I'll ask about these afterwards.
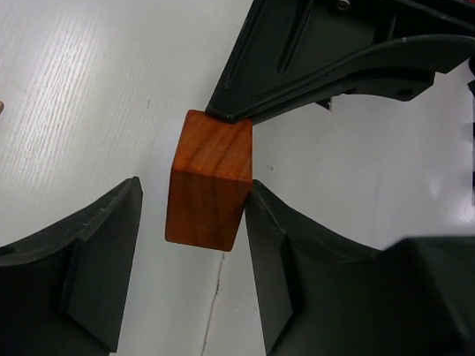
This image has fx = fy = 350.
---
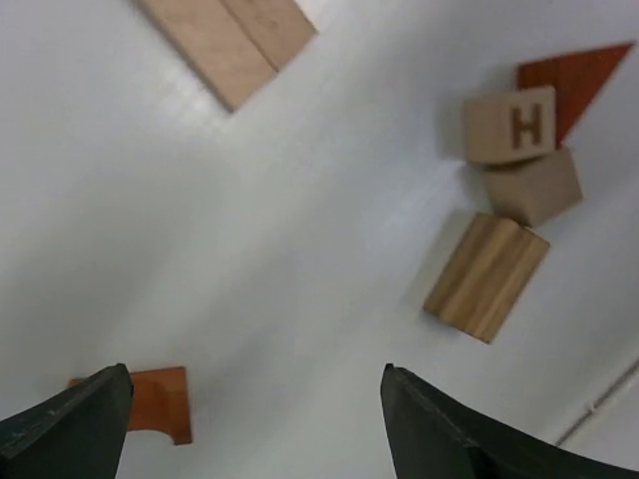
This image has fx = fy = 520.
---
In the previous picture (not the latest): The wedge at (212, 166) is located 2 centimetres from the end effector's fingertips.
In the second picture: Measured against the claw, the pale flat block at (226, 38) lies left.
